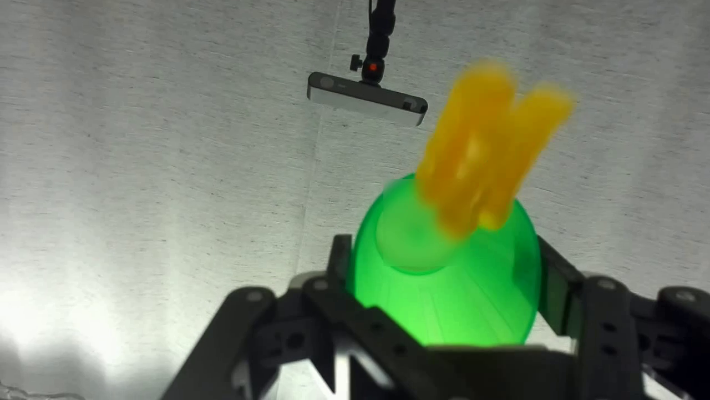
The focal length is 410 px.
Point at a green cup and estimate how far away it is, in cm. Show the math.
Position in the image: (455, 288)
Opposite edges: (355, 244), (539, 289)
Size in the image = sqrt((539 - 355)^2 + (289 - 244)^2) = 189 px
Actual size ≈ 6.8 cm
Distance = focal length * actual size / size in the image = 410 * 6.8 / 189 = 14.8 cm
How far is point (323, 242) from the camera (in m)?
1.132
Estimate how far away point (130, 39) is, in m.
1.059
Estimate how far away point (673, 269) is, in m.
0.987
